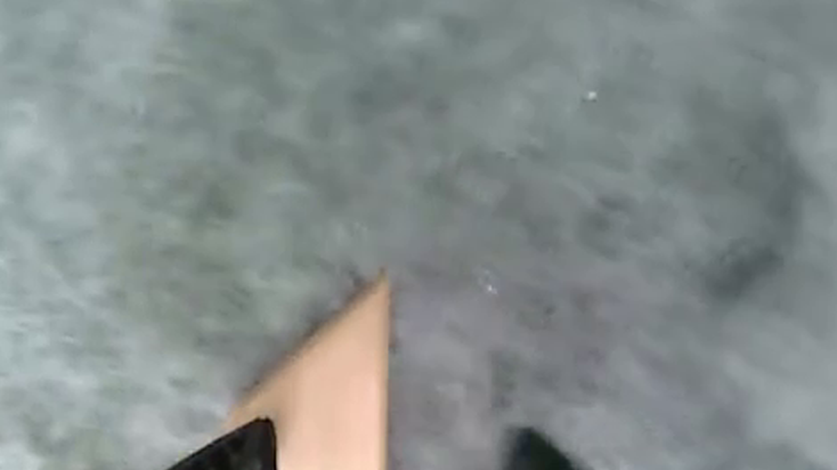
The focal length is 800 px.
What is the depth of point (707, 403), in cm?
12.4
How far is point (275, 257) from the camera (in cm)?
12.4
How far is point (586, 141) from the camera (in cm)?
11.2
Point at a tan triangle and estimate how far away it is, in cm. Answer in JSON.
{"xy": [326, 394], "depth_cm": 12.6}
